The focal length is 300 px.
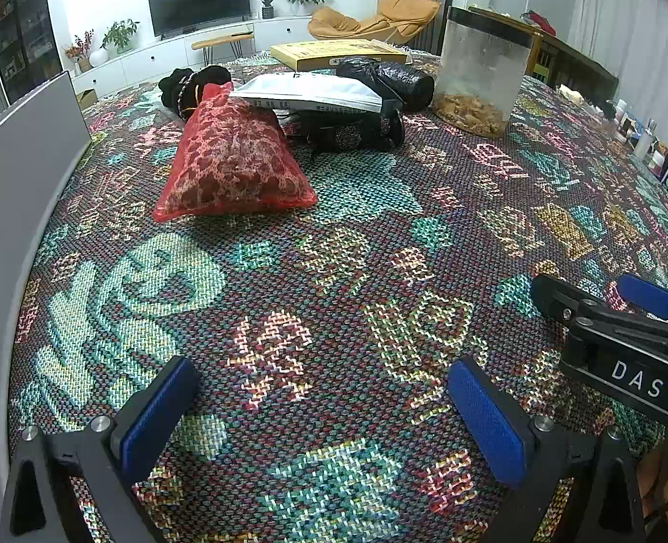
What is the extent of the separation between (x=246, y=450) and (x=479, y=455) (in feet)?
0.285

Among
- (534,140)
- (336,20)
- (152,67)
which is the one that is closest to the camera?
(534,140)

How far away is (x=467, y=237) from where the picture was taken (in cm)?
15.5

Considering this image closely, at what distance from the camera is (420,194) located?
0.173 metres

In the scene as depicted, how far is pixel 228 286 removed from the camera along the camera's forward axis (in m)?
0.130

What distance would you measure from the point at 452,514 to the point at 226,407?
0.095 m

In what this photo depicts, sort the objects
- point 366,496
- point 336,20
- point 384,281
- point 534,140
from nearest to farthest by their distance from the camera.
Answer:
point 366,496 < point 384,281 < point 534,140 < point 336,20

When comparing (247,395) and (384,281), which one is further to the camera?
(384,281)

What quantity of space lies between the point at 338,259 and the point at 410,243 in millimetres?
39

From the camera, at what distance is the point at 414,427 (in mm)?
97

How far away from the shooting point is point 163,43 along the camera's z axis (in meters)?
1.623

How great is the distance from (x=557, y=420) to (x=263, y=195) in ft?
0.582

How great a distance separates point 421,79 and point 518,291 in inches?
8.25

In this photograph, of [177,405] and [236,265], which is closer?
[177,405]

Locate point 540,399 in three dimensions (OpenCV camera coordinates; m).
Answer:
(0.091, 0.055, 0.099)

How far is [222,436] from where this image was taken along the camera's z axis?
92 millimetres

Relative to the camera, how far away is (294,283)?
5.24 inches

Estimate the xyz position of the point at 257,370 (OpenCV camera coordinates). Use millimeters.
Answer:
(-29, 38, 109)

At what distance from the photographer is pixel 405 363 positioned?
0.112m

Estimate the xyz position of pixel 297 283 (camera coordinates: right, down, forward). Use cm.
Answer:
(-1.6, 0.5, 13.3)

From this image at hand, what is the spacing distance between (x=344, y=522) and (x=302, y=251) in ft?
0.391

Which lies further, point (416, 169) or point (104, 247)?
point (416, 169)

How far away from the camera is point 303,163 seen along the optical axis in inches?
7.37
